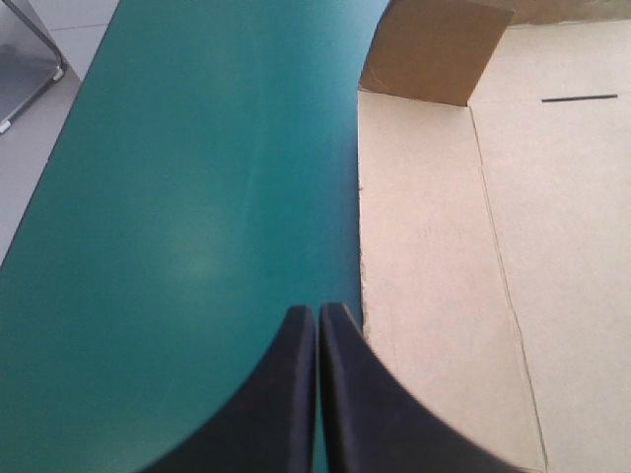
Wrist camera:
1. What's the depth of point (213, 299) in this frame? No need to be exact. Tell me briefly.
Roughly 14 inches.
2. What's the depth of point (388, 114) in this frame? No need to be exact. Tell me briefly.
Roughly 16 inches.
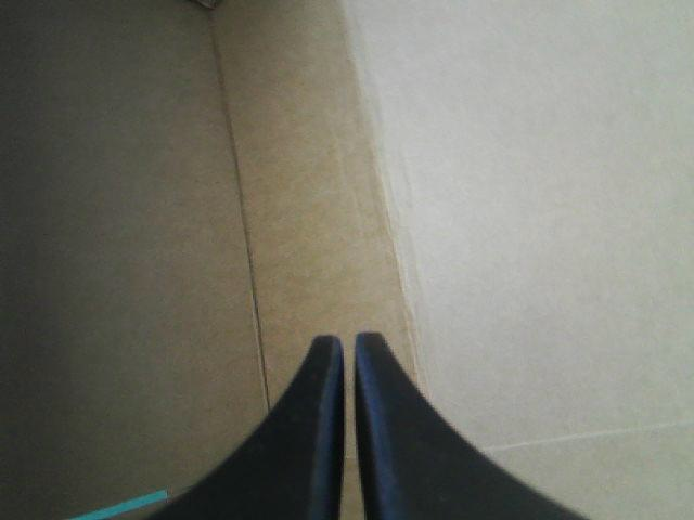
3. What's the depth of point (633, 181) in this frame? No need to be exact. Tell me briefly.
Roughly 11 inches.
4. What's the depth of point (501, 321) in this frame? No need to be exact. Tell me briefly.
Roughly 12 inches.
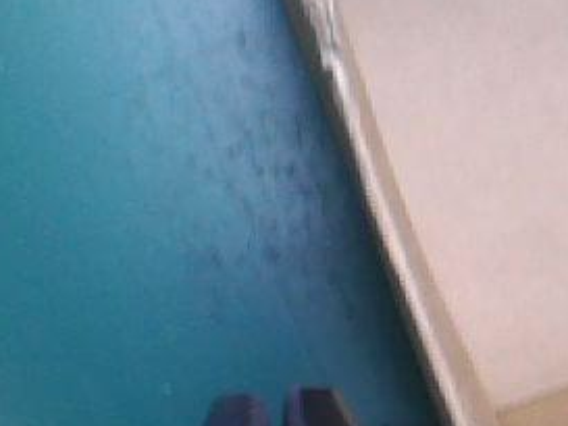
5. What's the depth of point (498, 7) in this frame? No need to be exact. Tell me briefly.
Roughly 13 inches.
6. What's the depth of point (254, 227) in this frame? No need to be exact. Tell me briefly.
Roughly 13 inches.
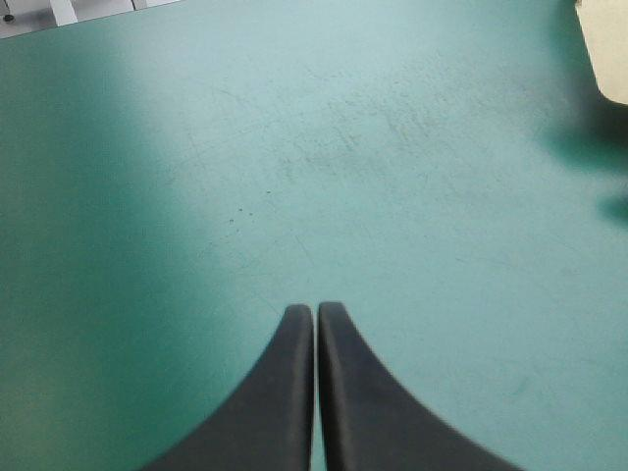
7. What's the depth of point (157, 137) in this frame? No need to be exact. Tell me briefly.
Roughly 19 inches.
8. What's the depth of point (314, 19) in this frame? No need to be exact. Tell me briefly.
Roughly 25 inches.
